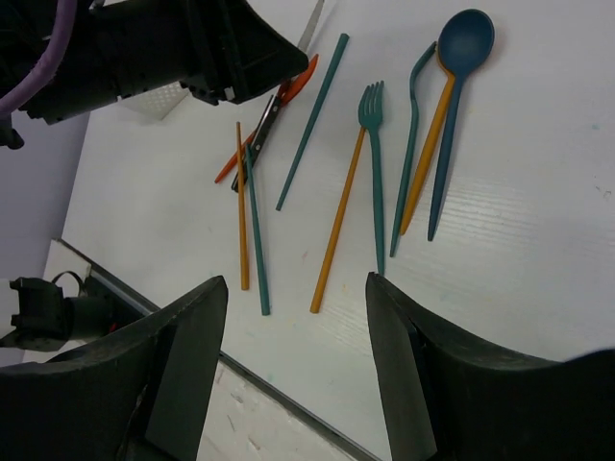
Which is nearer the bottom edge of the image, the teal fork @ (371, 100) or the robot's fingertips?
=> the robot's fingertips
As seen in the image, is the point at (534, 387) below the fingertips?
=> yes
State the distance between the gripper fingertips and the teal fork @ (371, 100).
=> 9.4 in
